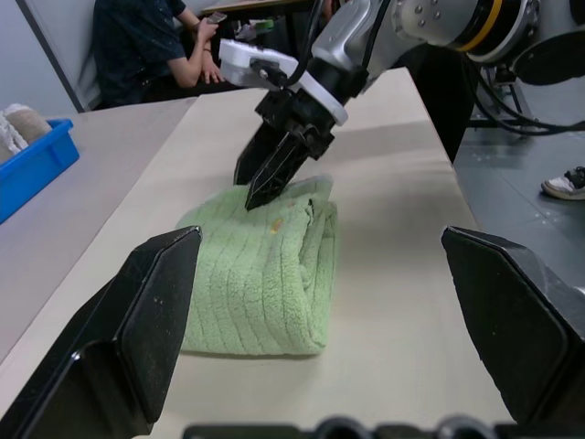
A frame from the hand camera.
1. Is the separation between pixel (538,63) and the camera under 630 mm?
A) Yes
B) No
A
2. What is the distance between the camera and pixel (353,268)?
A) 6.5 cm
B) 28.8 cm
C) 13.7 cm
B
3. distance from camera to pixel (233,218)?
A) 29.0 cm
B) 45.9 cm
A
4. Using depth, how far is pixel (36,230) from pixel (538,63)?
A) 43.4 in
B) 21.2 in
B
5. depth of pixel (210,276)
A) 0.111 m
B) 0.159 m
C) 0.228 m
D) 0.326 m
C
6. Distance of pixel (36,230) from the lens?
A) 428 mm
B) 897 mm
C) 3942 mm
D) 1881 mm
A
